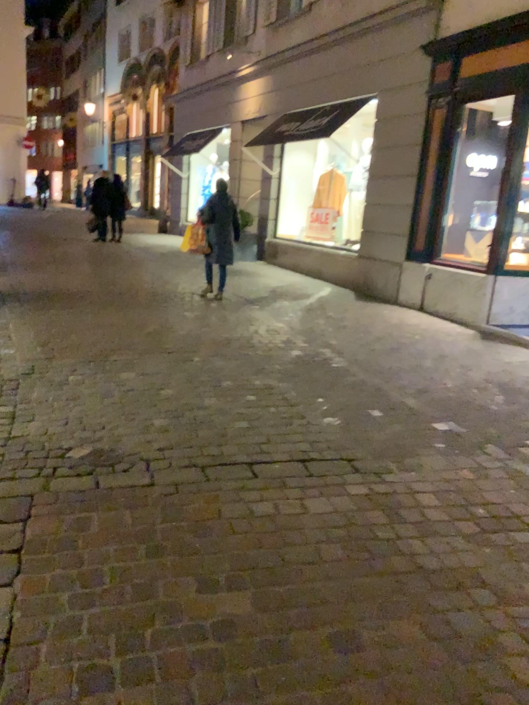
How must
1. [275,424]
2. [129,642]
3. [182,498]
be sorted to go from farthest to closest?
1. [275,424]
2. [182,498]
3. [129,642]

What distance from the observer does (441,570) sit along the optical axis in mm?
2223

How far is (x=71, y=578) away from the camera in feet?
6.54

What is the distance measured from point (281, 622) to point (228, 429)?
1570 mm

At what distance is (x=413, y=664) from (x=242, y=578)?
0.62 metres

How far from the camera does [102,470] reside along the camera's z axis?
109 inches

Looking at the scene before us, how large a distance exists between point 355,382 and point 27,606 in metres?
2.98

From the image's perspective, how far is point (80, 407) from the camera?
3494 millimetres

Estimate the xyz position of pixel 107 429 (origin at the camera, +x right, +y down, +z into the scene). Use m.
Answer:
(-0.86, 0.47, 3.22)

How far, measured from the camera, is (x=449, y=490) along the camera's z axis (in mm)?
2875

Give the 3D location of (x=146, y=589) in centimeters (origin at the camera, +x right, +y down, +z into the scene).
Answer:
(-39, 82, 196)

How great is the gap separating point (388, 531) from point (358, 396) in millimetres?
1734

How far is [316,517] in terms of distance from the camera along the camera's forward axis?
250 centimetres

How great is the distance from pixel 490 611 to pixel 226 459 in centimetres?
141

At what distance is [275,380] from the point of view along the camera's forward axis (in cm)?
429

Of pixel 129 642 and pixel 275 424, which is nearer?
pixel 129 642

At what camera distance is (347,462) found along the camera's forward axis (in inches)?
121

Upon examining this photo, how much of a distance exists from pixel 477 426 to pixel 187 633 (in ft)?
8.53

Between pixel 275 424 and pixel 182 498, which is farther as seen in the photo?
pixel 275 424

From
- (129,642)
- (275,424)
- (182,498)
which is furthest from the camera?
(275,424)

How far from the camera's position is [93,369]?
4.18m

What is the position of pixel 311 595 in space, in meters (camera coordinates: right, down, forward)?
(0.16, 0.85, 2.01)
